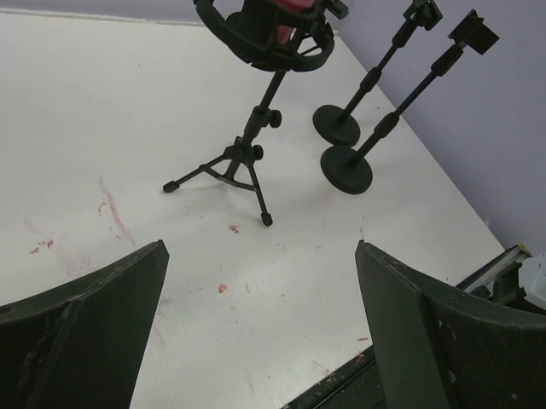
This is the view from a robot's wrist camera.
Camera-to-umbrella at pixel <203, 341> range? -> I don't see the umbrella anywhere in the frame.
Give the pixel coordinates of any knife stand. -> I can't tell, because I don't see any knife stand.
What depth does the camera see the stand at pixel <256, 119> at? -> about 15.3 inches
